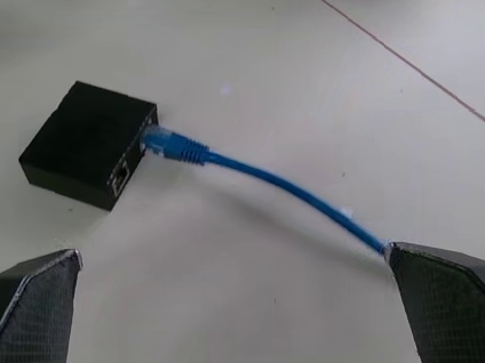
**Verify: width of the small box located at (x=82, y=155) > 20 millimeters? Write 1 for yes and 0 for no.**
1

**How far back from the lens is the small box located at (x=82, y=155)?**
19.9 centimeters

